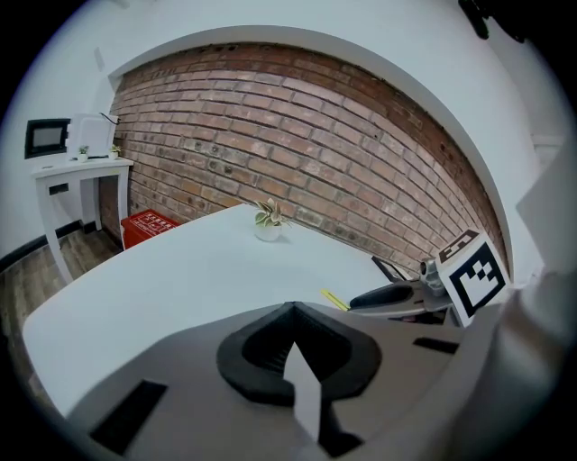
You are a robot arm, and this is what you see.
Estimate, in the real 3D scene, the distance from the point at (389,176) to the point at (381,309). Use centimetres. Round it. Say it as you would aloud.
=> fifty-two centimetres
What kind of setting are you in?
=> You are indoors, in a room with white walls and an arched section of exposed brick.
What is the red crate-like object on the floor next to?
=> It is next to the small white side table, by the wall.
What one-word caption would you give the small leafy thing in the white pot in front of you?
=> Plant
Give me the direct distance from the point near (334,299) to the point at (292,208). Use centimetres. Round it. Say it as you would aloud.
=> thirty-seven centimetres
